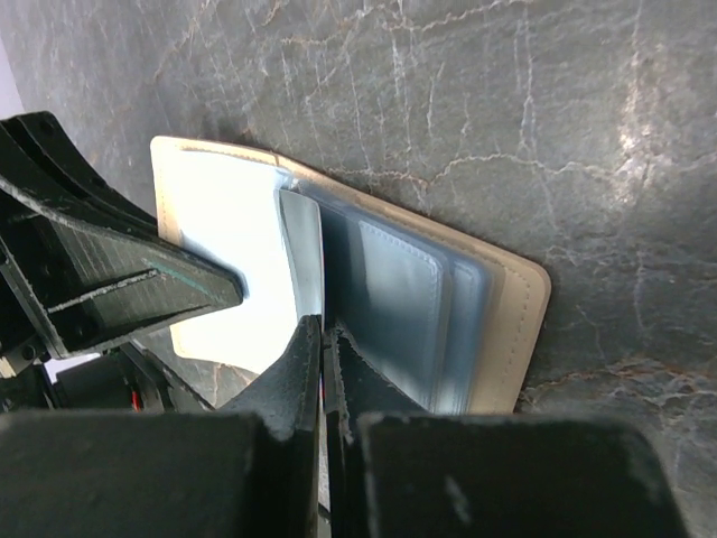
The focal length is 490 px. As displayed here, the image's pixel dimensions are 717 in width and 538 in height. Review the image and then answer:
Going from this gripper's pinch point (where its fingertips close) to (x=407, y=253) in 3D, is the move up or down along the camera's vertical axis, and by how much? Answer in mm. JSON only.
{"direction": "up", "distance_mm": 21}

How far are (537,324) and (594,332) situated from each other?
1.1 centimetres

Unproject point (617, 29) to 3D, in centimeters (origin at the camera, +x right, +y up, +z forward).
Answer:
(4.3, 3.9, 8.2)

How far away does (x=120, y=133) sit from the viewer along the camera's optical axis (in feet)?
0.965

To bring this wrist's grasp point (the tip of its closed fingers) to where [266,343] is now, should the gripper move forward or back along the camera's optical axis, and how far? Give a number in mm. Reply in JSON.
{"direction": "forward", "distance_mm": 50}

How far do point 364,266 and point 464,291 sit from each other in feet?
0.109

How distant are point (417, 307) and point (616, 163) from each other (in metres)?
0.058

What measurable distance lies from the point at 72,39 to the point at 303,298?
0.935 feet

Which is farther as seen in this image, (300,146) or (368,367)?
(300,146)

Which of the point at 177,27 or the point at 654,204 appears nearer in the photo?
the point at 654,204

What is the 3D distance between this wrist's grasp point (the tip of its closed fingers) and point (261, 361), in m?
0.069

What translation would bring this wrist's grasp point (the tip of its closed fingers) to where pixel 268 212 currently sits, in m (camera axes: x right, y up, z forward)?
(-0.022, 0.038, 0.024)

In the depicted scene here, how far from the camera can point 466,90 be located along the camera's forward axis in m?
0.106

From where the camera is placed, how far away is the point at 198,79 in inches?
7.69

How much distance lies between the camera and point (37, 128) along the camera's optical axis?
19.8 centimetres

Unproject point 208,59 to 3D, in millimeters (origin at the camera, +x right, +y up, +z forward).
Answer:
(-58, 81, 185)

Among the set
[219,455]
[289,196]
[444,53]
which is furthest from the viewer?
[289,196]

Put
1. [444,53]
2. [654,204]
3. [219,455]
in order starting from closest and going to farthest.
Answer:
1. [219,455]
2. [654,204]
3. [444,53]

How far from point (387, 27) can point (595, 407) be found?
0.098m

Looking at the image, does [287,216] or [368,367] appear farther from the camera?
[287,216]

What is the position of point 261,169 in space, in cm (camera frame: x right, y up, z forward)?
(-3.4, 3.4, 16.7)

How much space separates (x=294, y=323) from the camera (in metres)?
0.184

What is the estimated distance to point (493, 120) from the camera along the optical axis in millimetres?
103

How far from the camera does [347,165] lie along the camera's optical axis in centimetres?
14.2

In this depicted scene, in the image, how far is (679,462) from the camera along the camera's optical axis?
0.096m

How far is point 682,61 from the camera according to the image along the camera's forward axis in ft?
0.252

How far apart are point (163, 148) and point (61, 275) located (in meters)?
0.074
